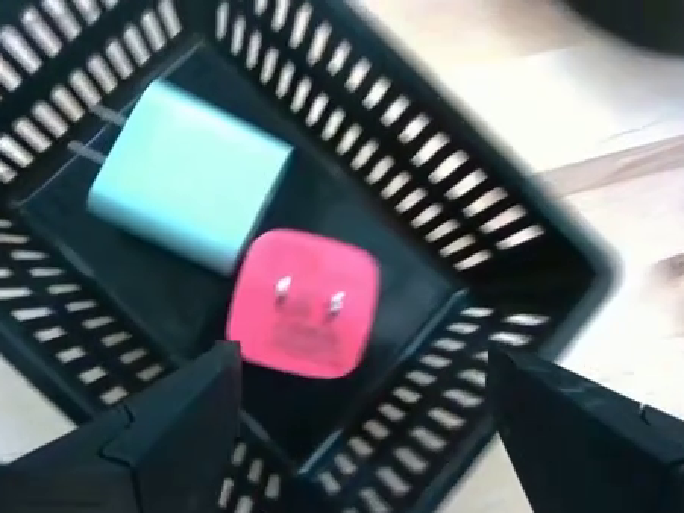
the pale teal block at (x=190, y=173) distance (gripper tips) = 77 mm.
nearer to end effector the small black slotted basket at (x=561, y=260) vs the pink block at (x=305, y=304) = The pink block.
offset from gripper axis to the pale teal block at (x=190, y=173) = Left 49 mm; up 35 mm.
